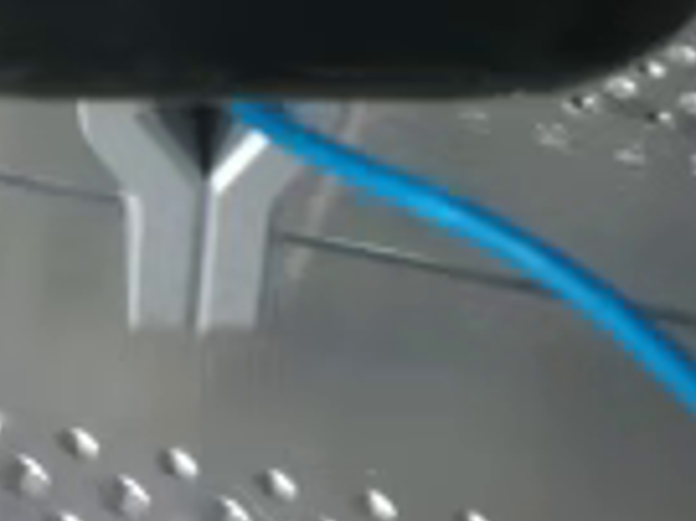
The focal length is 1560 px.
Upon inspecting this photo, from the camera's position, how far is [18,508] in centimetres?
29.3

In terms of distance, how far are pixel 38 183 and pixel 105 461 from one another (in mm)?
76

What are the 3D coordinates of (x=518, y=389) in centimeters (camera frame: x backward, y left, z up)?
(-35.2, -3.6, -2.8)

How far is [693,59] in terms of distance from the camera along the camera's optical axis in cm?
45.4

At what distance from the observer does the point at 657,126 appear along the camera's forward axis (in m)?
0.430

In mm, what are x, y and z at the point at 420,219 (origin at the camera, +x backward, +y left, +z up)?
(-380, -17, 10)

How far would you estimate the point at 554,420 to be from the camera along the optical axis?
348 millimetres

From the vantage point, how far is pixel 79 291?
33.3 centimetres

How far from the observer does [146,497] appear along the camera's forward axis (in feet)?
0.994

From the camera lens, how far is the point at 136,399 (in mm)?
318

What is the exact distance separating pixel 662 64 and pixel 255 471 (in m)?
0.193

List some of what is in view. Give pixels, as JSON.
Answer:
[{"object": "blue cable", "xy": [652, 343]}]

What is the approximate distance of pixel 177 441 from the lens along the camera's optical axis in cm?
31.5
